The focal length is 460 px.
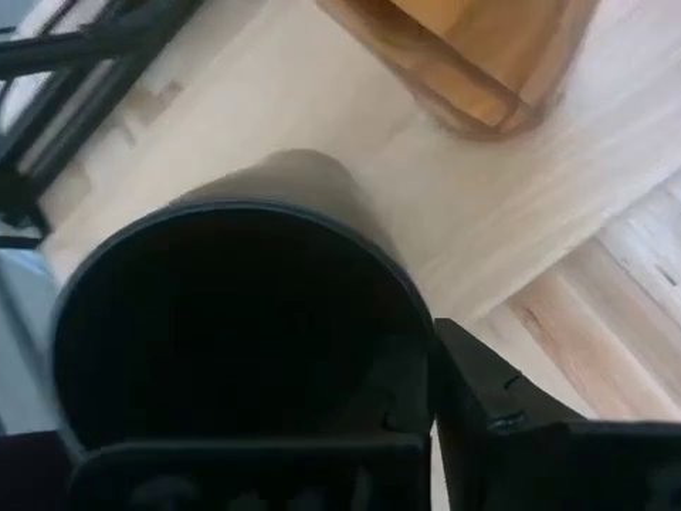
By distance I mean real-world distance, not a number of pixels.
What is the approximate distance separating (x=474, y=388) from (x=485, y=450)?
0.01 metres

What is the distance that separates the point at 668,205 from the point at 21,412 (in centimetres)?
212.1

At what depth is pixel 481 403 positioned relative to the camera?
65 mm

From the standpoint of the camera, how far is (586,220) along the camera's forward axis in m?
0.18

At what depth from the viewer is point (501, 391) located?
6.8cm

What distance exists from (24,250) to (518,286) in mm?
287

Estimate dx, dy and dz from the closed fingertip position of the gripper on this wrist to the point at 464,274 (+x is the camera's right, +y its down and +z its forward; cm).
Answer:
(3.5, -1.1, 8.8)

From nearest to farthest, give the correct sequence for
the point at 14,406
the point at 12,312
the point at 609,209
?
the point at 609,209 → the point at 12,312 → the point at 14,406

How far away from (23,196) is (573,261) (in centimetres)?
54.1

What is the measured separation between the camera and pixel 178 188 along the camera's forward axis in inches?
10.29

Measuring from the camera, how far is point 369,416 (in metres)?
0.06

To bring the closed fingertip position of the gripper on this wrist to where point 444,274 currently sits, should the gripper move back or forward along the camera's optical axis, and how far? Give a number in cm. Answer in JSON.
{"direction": "forward", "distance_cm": 9.2}

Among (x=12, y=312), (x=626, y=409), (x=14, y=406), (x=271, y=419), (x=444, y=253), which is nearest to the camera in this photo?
(x=271, y=419)

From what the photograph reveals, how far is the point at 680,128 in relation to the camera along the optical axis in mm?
166

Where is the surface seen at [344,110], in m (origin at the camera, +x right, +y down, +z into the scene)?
(0.002, -0.071, 0.224)

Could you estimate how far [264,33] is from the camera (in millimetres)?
245

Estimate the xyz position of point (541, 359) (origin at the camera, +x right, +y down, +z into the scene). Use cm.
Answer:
(14.1, 7.3, 31.3)

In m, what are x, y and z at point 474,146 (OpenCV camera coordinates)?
(0.059, -0.048, 0.198)

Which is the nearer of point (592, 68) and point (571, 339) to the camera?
point (592, 68)

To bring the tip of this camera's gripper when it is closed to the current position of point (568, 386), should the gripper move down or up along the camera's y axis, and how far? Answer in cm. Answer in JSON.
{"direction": "down", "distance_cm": 7.2}

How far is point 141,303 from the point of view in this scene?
11.9cm

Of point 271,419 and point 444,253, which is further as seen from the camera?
point 444,253

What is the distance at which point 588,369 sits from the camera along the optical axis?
301 millimetres

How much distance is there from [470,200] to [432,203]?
17 millimetres

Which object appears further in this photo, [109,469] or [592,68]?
[592,68]

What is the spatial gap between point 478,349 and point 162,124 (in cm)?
24.0

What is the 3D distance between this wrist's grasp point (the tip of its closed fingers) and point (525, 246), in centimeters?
10.1
